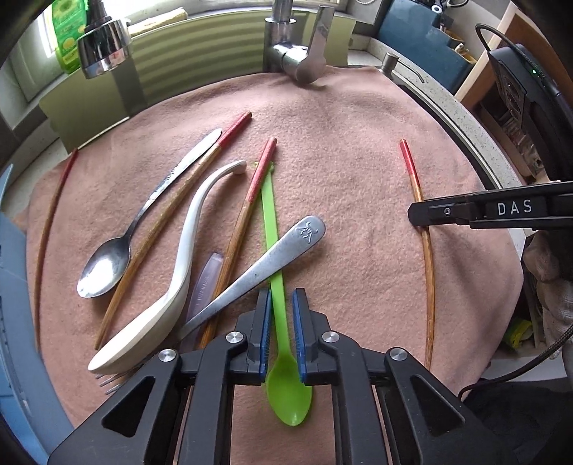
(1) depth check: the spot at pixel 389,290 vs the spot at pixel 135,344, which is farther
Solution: the spot at pixel 389,290
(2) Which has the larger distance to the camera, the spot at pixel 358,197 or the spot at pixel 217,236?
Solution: the spot at pixel 358,197
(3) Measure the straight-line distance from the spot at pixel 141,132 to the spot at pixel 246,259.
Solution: around 0.168 m
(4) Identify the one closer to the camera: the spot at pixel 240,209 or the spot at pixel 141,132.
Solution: the spot at pixel 240,209
